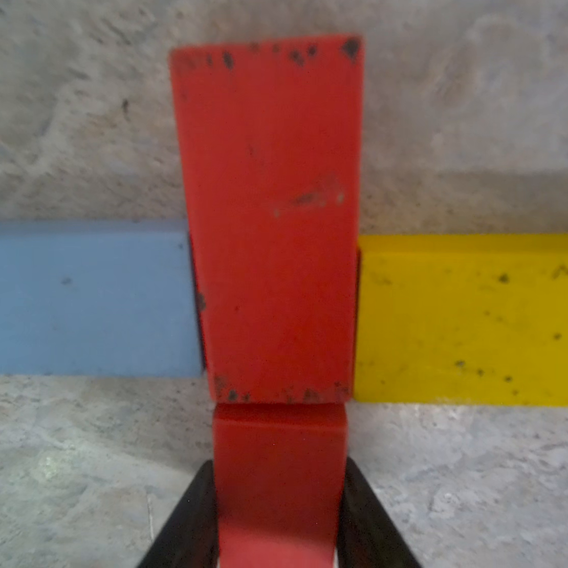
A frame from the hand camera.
How far off is the yellow block near <536, 320> from the hand's fingertips, in meters? 0.071
How close are the fingertips to the light blue block near <42, 300>, distance-wise, in meters? 0.071
How far is the red block near <281, 475> from my fingertips, in meters? 0.022
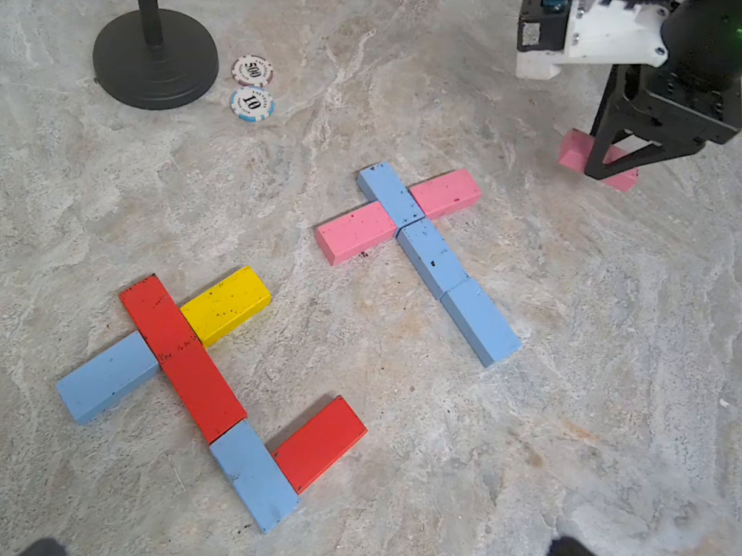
How far off is the building blocks near <184, 361> from the hand's fingertips, in meters? 0.253
How close are the fingertips to the poker chips near <252, 105>, distance-wise, in meters? 0.415
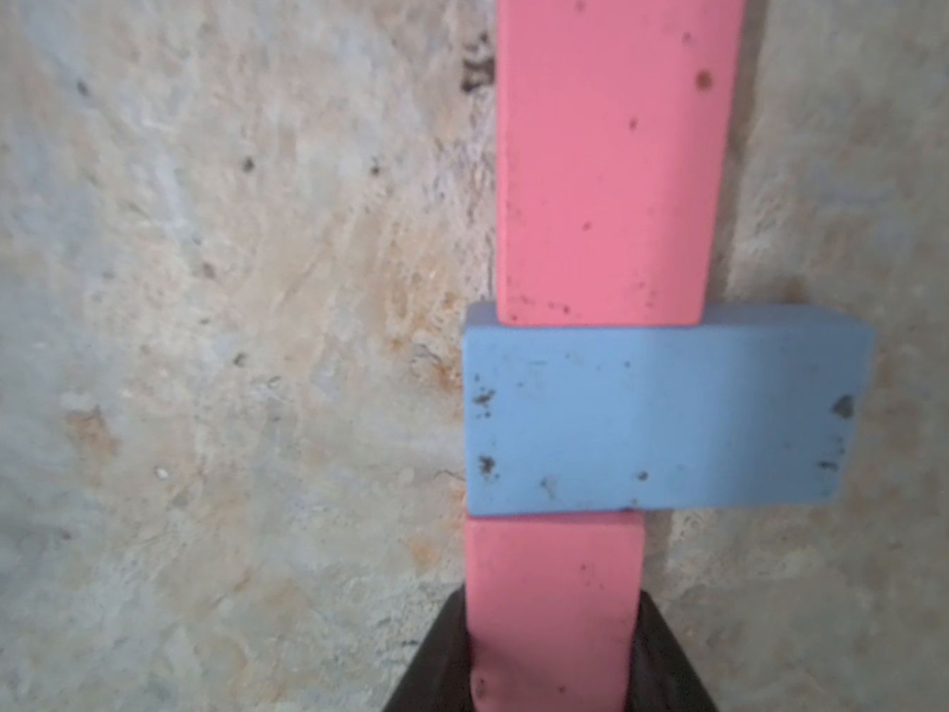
How far off is the pink block from the hand's fingertips, in meters? 0.022
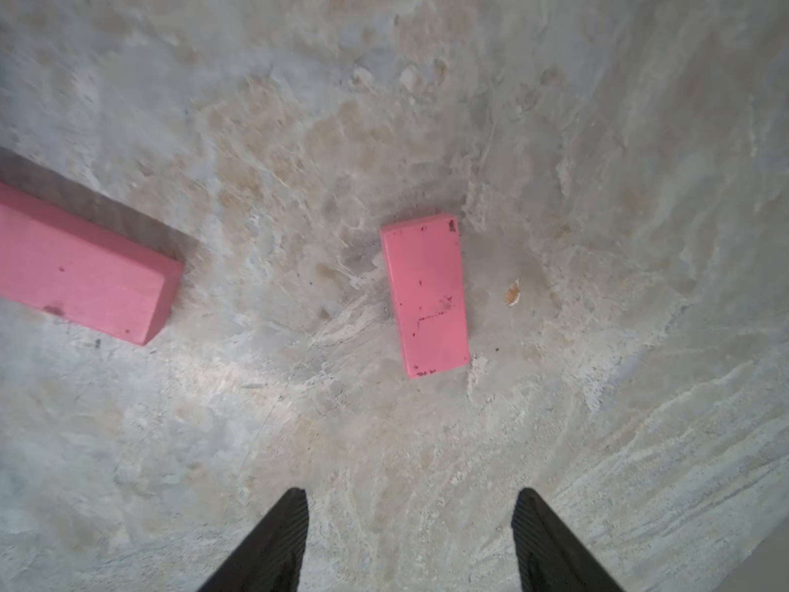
How far off is the loose pink block from the hand's fingertips, in meters? 0.068
